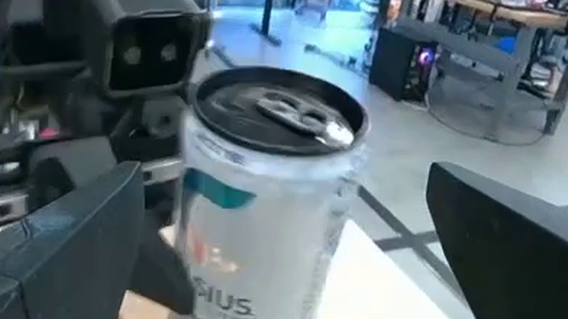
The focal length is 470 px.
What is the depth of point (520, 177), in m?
2.608
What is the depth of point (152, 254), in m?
0.154
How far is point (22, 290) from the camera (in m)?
0.059
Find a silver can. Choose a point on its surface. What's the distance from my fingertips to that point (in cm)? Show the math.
Where the fingertips would meet: pixel (299, 186), depth ~ 10.9 cm
Silver can: pixel (274, 126), depth ~ 13.6 cm
Ahead = object depth - fingertip depth = 13.6 - 10.9 = 2.7 cm
Right of the fingertips ~ -0.4 cm
Down from the fingertips ~ -1.3 cm
Straight-line distance = sqrt(ahead**2 + right**2 + down**2) = sqrt(2.7**2 + (-0.4)**2 + (-1.3)**2) = 3.0 cm
